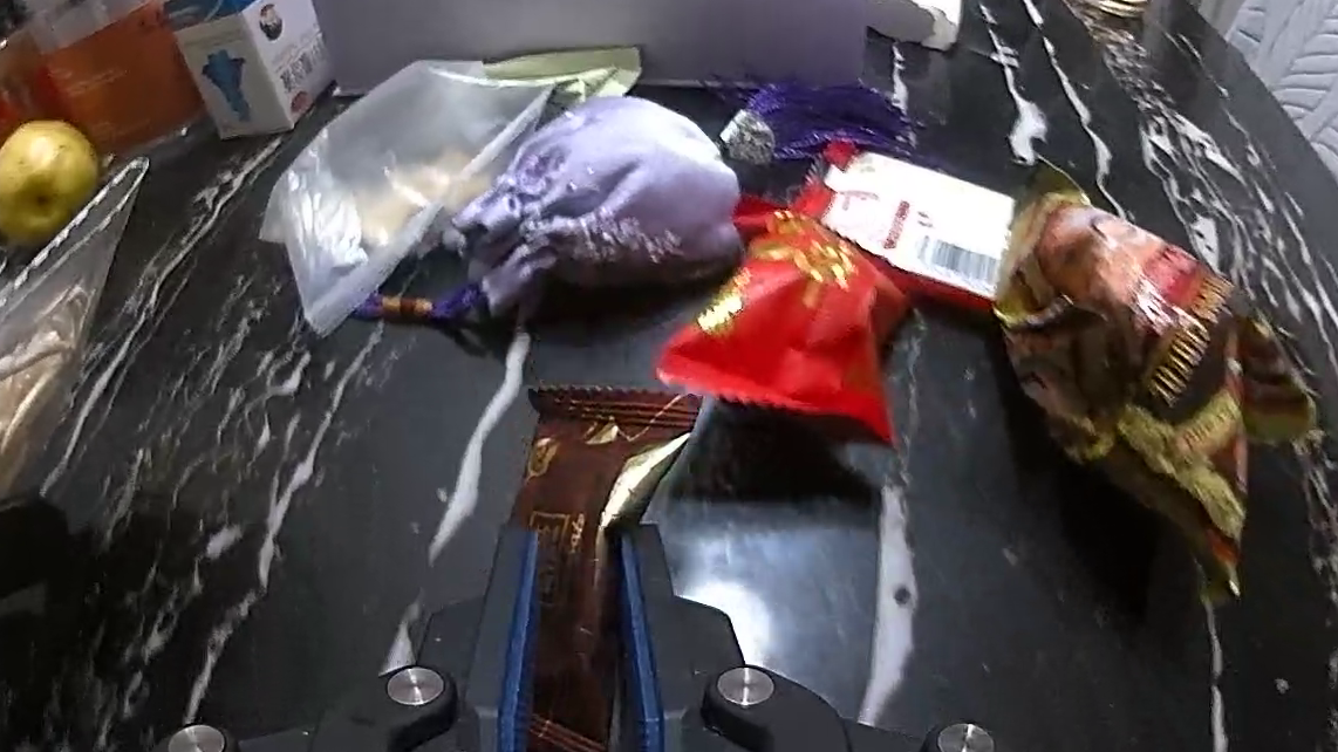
If the wrist camera were rolled a half turn about its viewing axis before the shot, which side of the brown chocolate packet at (572, 528) would the red snack packet at (794, 329) appear on, left or right?
Left
If this photo were mirrored horizontally, would the red snack packet at (794, 329) appear to the left or right of the brown chocolate packet at (572, 528)?
Left
